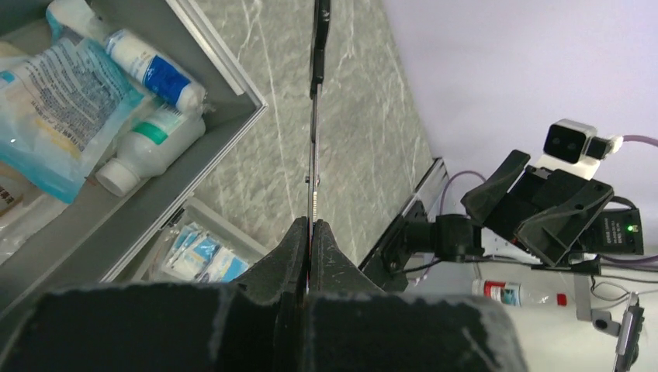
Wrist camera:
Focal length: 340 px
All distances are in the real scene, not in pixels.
Euclidean distance pixel column 237, row 238 to pixel column 612, row 312	0.93 m
pixel column 275, row 280 distance to camera	0.08 m
farther from viewpoint pixel column 273, row 224 vs pixel column 323, row 177	pixel column 323, row 177
camera-to-pixel column 237, row 238 distance	0.36 m
pixel column 391, row 263 distance to camera	0.64 m
more remote of pixel column 297, row 148 and pixel column 612, row 312	pixel column 612, row 312
